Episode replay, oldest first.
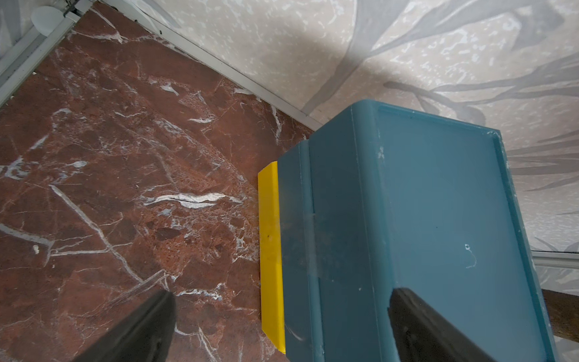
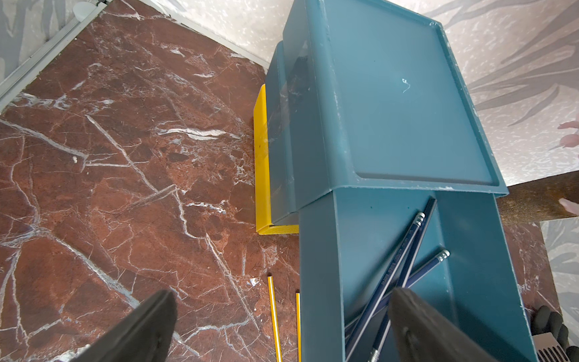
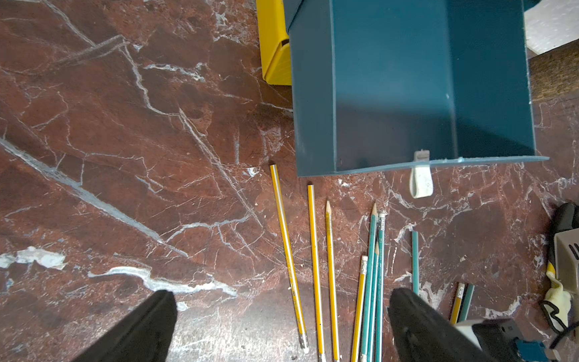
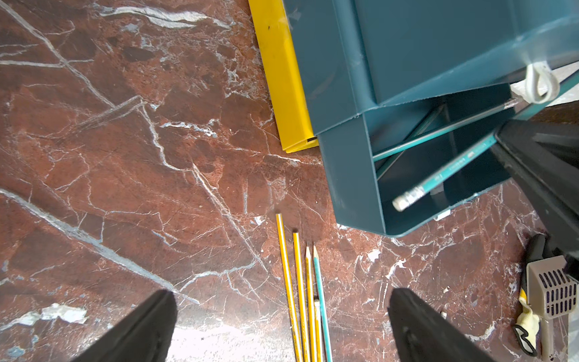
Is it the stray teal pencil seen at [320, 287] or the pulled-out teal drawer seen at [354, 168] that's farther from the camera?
The stray teal pencil is the farther one.
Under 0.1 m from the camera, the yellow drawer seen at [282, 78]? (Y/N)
N
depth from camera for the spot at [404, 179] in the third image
0.31 m.
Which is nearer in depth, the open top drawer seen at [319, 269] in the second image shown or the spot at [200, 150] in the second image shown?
The open top drawer seen at [319, 269] in the second image shown is closest.
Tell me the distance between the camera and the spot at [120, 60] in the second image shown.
Depth: 0.34 m.
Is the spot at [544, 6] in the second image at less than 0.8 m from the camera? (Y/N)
Y
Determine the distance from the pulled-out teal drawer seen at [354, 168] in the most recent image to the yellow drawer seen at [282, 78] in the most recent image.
Somewhere around 0.11 m.
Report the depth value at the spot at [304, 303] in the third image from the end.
Estimated at 0.18 m.
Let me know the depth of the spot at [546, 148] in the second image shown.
I'd say 0.52 m.
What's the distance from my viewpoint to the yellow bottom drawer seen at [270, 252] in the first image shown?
0.27 m from the camera.
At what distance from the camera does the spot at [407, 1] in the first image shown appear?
0.24 m from the camera.
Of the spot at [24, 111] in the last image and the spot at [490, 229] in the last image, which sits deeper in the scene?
The spot at [490, 229] in the last image, it's more distant.
